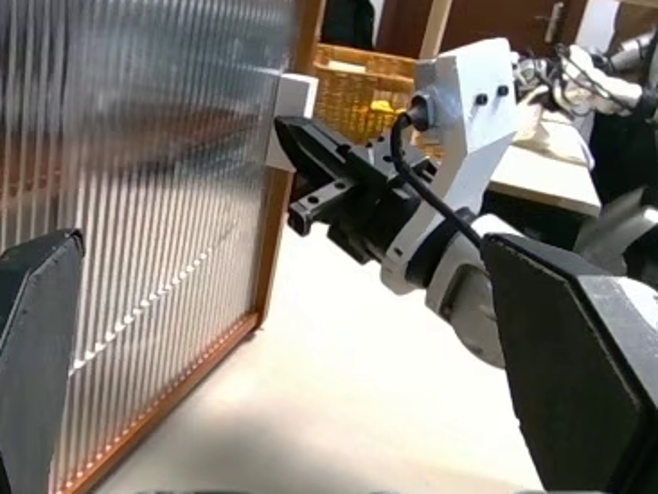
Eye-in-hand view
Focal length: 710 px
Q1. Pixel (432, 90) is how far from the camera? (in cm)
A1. It's about 33.7 centimetres away.

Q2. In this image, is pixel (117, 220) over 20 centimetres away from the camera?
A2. Yes

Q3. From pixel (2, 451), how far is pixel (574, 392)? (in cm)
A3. Estimated: 6.4 centimetres.

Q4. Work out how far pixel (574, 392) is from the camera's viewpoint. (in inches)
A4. I'd estimate 3.4 inches.

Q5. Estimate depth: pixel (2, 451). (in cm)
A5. It's 6.9 centimetres away.

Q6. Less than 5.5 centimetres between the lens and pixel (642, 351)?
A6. No

